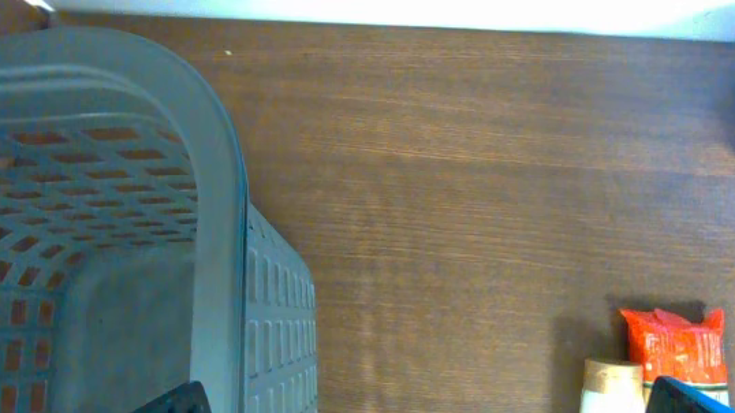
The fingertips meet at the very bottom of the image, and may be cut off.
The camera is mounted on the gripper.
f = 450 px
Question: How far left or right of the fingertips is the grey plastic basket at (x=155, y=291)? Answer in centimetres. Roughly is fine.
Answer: 27 left

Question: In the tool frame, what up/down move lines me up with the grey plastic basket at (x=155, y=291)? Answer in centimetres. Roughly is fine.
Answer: 16 down

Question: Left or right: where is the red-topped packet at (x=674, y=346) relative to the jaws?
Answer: right

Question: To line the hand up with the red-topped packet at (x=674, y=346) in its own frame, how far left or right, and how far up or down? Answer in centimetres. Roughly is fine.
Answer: 21 right and 17 down

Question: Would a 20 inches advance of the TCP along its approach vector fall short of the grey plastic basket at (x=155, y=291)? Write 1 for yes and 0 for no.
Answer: 0

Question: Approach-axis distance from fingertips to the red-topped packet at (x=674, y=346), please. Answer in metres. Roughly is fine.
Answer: 0.23

